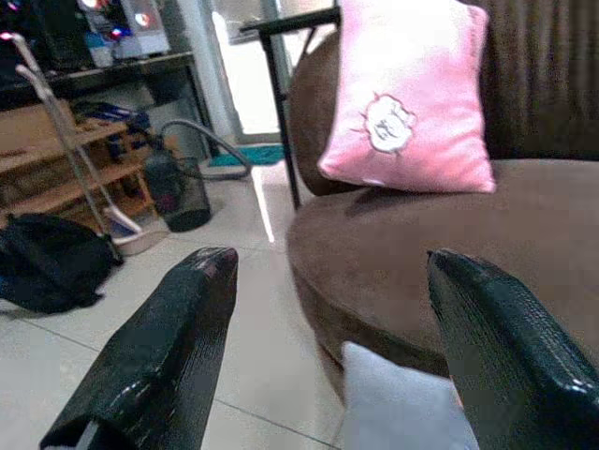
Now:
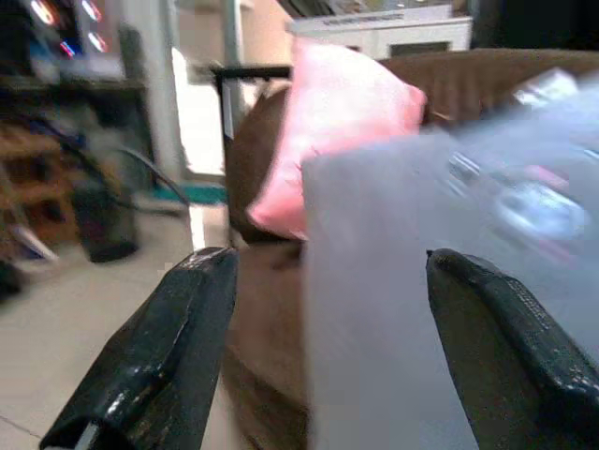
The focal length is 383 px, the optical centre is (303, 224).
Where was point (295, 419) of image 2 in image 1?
[386, 348]
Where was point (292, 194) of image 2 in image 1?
[360, 142]
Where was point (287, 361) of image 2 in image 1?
[373, 298]
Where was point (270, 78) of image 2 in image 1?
[315, 26]
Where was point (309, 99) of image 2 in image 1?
[362, 42]
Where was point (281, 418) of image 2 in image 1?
[372, 349]
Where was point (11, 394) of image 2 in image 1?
hidden
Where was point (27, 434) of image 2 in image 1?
hidden
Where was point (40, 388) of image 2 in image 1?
hidden
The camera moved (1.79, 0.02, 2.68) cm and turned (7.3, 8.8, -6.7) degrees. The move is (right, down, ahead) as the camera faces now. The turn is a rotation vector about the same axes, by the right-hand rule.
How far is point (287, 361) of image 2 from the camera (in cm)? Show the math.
Same point in image 1: (373, 298)
Lens distortion: small
Without the rotation = (373, 298) rotated by (-7.3, -8.8, 6.7) degrees = (303, 353)
Shift in x = 303 − 287 = 16 px
Pixels from centre = 303 − 303 = 0 px
Depth = (focal length × move right − pixels from centre × move ahead) ÷ shift = (383 × 1.79 − 0 × 2.68) ÷ 16 = (685.57 − 0) ÷ 16 = 685.57 ÷ 16 = 42.8 cm
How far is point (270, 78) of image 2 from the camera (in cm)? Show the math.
Same point in image 1: (315, 26)
Lens distortion: small
Without the rotation = (315, 26) rotated by (-7.3, -8.8, 6.7) degrees = (276, 83)
Shift in x = 276 − 270 = 6 px, too small to triangulate
Depth by eye ≈ 108.6 cm
